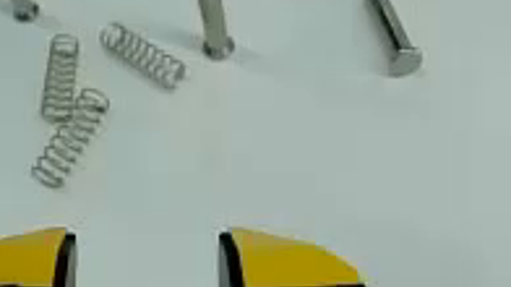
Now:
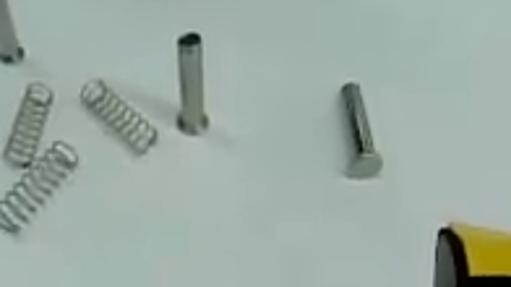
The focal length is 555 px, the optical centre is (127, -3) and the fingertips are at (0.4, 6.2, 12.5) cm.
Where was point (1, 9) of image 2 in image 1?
out of view
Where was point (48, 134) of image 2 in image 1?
[78, 83]
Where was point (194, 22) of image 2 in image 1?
out of view
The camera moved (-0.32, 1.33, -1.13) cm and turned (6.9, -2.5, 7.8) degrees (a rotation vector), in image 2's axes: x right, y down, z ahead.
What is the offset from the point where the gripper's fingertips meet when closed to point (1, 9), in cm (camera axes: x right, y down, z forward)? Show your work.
Match in image 1: out of view, so can't triangulate
Depth by eye ≈ 32.4 cm
Right of the camera = (x − centre x) × depth / focal length = (1 − 127) × 32.4 / 555 = -7.4 cm
Down from the camera = (y − centre y) × depth / focal length = (9 − (-3)) × 32.4 / 555 = 0.7 cm
From the fingertips = (right, down, depth) − fingertips = (-7.4, 0.7, 32.4) − (0.4, 6.2, 12.5) = (-7.8, -5.5, 19.9) cm
If I closed now, would that point be between the fingertips? no
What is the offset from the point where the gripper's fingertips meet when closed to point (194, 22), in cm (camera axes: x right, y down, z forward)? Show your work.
Match in image 1: out of view, so can't triangulate
Depth by eye ≈ 36.1 cm
Right of the camera = (x − centre x) × depth / focal length = (194 − 127) × 36.1 / 555 = 4.4 cm
Down from the camera = (y − centre y) × depth / focal length = (22 − (-3)) × 36.1 / 555 = 1.6 cm
From the fingertips = (right, down, depth) − fingertips = (4.4, 1.6, 36.1) − (0.4, 6.2, 12.5) = (4.0, -4.6, 23.6) cm
If I closed now, would that point be between the fingertips? no
